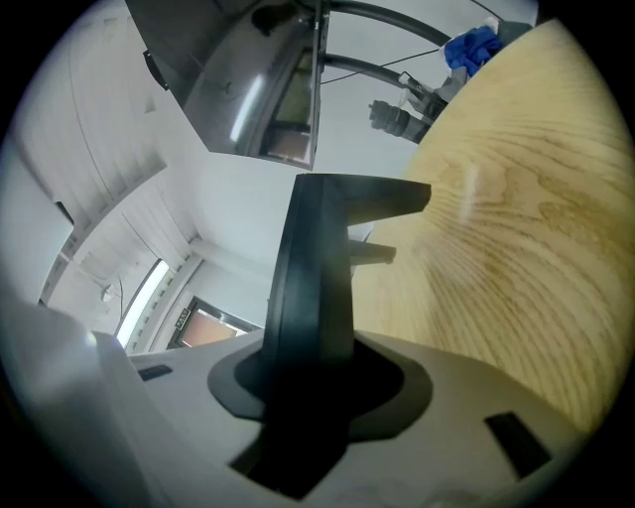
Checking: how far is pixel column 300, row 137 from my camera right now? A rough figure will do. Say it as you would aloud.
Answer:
Fifty-two centimetres
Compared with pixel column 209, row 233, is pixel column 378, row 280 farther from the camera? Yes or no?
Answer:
No
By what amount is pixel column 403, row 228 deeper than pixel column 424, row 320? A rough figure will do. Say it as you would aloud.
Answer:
Nine centimetres
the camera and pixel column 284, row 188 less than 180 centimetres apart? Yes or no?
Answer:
Yes
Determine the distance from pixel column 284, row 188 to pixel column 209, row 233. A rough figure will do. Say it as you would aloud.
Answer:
One hundred fifty-six centimetres
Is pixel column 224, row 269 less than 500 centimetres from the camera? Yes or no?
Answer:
Yes
